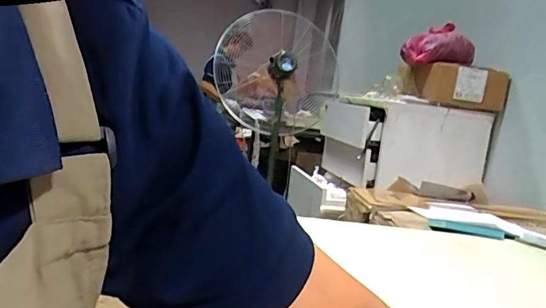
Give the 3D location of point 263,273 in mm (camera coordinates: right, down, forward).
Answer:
(-5, 59, 235)

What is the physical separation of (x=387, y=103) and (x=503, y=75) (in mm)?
505

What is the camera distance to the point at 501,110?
1.64 m

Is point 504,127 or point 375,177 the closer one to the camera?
point 375,177

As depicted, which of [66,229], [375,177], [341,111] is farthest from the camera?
[341,111]

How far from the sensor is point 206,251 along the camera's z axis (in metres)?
0.22

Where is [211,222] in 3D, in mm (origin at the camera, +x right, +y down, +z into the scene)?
(-30, 33, 226)

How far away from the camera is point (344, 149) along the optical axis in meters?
1.60

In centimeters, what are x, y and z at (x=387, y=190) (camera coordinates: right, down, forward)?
(31.3, 10.1, 128.8)

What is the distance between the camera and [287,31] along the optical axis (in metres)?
2.83

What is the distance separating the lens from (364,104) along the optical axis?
5.215ft

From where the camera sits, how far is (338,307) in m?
0.26

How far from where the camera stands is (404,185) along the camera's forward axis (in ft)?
4.25

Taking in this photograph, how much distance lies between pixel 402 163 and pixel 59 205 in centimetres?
144.5

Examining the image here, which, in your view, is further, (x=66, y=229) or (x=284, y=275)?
(x=284, y=275)

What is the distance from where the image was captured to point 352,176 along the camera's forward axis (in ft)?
5.10

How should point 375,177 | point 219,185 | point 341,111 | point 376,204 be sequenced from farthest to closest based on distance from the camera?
1. point 341,111
2. point 375,177
3. point 376,204
4. point 219,185

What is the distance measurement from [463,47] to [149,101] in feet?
5.05

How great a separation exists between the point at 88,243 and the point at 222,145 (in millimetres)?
81

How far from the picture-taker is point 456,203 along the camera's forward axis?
1.21 m

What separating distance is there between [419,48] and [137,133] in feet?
4.99

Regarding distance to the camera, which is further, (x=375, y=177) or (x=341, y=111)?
(x=341, y=111)

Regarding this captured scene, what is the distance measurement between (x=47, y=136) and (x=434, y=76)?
1548mm
